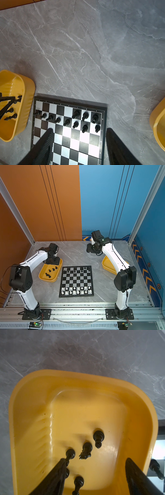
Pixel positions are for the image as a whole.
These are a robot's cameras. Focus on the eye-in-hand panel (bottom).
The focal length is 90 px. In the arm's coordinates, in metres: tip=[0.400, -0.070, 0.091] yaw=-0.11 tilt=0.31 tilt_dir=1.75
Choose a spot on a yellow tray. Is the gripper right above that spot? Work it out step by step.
Yellow tray: pixel (31, 389)
Going straight down, the gripper lands at: (98, 440)
Gap right in the image ≈ -0.078 m
Gap up in the image ≈ 0.071 m
Image right, in the arm's axes = (cos(yaw), sin(yaw)) = (cos(-0.11), sin(-0.11)) = (0.994, -0.110)
Image up, in the arm's axes = (-sin(yaw), cos(yaw)) = (0.110, 0.994)
Move = gap right × image right + gap up × image up = -0.078 × (0.994, -0.110) + 0.071 × (0.110, 0.994) = (-0.070, 0.079) m
New position = tip + move = (0.400, -0.070) + (-0.070, 0.079) = (0.330, 0.009) m
Length of the move = √((-0.070)² + 0.079²) = 0.106 m
Lined up (within 0.02 m)? 0.106 ≥ 0.02, so no
